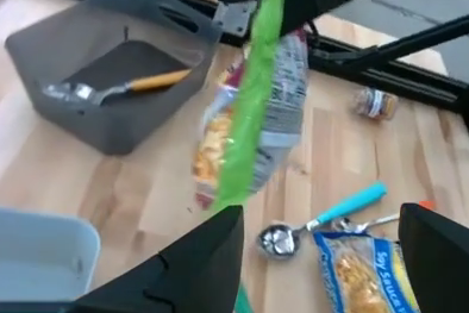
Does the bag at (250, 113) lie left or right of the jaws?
I'd say left.
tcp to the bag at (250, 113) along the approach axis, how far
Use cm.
Looks like 9.7 cm.
